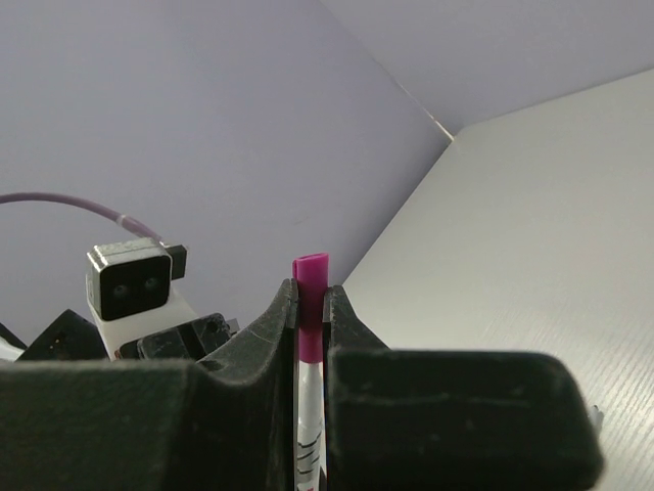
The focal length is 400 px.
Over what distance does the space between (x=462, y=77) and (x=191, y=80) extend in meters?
0.51

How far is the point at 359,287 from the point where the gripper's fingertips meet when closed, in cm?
60.4

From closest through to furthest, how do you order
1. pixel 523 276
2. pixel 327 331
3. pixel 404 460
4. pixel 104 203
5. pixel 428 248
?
pixel 404 460, pixel 327 331, pixel 523 276, pixel 428 248, pixel 104 203

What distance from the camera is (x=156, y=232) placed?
2.429 ft

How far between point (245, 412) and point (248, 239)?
0.77 metres

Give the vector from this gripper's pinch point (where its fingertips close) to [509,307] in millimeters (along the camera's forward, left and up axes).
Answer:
(285, -193, -53)

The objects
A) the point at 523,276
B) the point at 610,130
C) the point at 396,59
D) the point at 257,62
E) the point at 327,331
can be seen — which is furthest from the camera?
the point at 396,59

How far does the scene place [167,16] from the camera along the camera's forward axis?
72.4 centimetres

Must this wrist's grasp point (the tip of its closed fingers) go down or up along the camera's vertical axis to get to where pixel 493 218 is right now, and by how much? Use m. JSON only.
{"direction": "up", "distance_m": 0.051}

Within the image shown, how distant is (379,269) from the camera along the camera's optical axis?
736mm

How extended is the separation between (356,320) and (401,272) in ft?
1.89

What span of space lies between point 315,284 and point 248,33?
0.78m

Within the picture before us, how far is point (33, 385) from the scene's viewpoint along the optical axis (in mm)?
33

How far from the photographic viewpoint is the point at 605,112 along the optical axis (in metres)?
0.53

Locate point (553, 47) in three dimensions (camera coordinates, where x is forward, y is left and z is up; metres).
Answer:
(0.589, -0.324, 0.289)

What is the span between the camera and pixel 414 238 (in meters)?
0.71

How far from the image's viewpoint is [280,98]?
0.81 metres

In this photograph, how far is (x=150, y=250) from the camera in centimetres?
24.2

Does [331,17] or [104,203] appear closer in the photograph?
[104,203]

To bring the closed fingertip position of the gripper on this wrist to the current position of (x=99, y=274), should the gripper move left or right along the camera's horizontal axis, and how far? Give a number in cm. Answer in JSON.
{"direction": "left", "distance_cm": 12.8}

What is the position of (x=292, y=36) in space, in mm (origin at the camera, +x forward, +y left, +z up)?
(807, 85, 416)

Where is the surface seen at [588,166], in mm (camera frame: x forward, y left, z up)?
(488, -310, 93)

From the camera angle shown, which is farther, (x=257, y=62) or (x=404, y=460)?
(x=257, y=62)

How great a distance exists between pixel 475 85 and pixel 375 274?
0.40 metres

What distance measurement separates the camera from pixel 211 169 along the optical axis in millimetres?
770

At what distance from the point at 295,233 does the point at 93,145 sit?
0.40 metres

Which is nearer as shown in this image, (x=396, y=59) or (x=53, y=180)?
(x=53, y=180)
